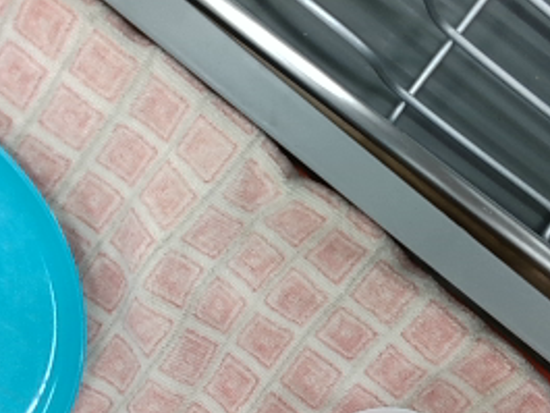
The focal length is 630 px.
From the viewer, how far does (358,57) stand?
279mm

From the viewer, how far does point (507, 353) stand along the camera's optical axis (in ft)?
0.731

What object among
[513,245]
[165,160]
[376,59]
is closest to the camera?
[513,245]

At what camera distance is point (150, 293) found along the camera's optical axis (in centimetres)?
23.2

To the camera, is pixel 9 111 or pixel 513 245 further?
pixel 9 111

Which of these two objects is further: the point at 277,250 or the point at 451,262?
the point at 277,250

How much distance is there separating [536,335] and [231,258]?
10.8 centimetres

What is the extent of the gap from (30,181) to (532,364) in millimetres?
187

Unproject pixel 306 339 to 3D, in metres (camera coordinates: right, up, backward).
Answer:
(0.012, -0.049, -0.234)

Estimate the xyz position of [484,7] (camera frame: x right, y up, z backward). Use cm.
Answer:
(9.1, 8.6, -27.3)

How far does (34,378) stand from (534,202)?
0.218 metres

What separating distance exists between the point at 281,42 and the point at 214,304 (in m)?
0.100

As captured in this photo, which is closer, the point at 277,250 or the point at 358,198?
the point at 358,198

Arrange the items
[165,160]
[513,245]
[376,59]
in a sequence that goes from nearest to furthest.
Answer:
[513,245]
[165,160]
[376,59]

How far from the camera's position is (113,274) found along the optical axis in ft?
0.776

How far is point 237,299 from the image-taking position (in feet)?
0.778

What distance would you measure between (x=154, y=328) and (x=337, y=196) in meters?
0.082

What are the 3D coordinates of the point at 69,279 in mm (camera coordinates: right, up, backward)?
(-71, -25, -225)

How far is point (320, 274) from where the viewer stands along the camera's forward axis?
0.748ft

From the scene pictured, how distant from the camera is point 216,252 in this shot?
23.3 cm

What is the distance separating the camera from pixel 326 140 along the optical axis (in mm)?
199

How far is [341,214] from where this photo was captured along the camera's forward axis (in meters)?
0.230

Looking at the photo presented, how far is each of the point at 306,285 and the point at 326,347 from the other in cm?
2.5
